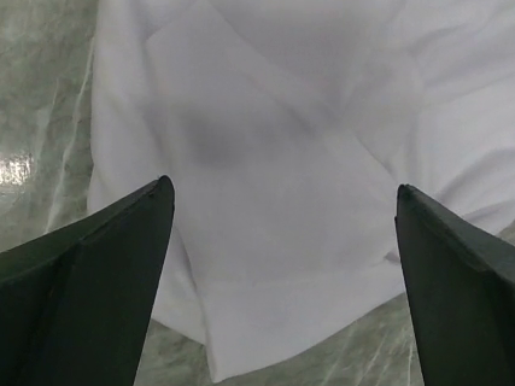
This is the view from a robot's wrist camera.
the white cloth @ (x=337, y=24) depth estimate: 25.5cm
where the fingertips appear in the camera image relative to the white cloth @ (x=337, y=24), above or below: below
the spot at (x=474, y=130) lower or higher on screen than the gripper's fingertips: higher
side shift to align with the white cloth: 2.3cm right
